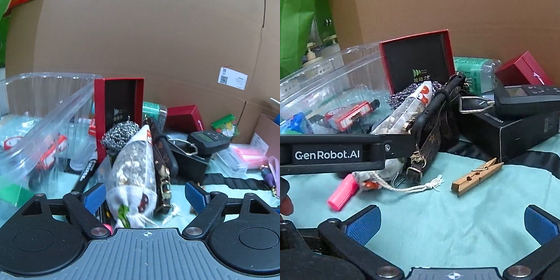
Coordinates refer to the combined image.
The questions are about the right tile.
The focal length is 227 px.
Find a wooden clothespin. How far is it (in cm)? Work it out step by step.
Pixel: (477, 176)
Endpoints: (452, 191), (500, 162)
Size in the image = √((500 - 452)² + (191 - 162)²) = 56 px
Physical size ≈ 5.7 cm
Depth = focal length × physical size / size in the image = 227 × 5.7 / 56 = 23.1 cm
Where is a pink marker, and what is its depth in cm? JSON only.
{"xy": [343, 192], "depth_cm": 21.4}
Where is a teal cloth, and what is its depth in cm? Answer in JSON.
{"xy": [477, 214], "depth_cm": 19.0}
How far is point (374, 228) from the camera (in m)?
0.120
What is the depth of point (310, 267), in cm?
5.1
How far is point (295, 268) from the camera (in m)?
0.049
